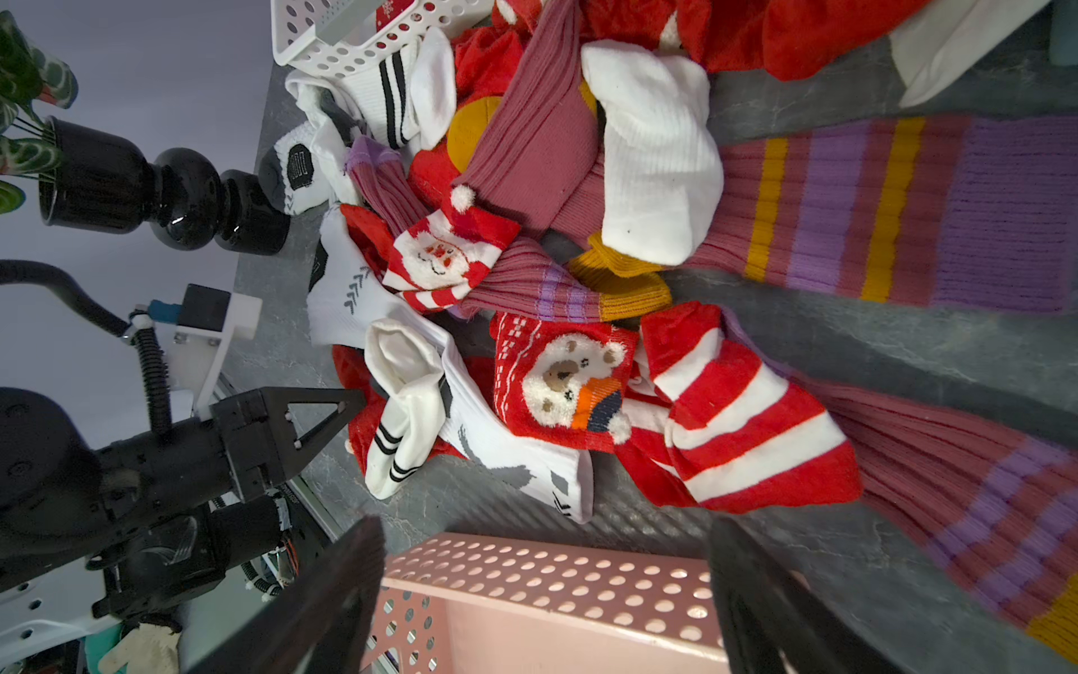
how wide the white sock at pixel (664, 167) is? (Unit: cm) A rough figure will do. 6 centimeters
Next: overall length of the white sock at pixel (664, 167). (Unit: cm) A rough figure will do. Best guess, 11 centimeters.
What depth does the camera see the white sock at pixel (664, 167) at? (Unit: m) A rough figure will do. Depth: 0.20 meters.
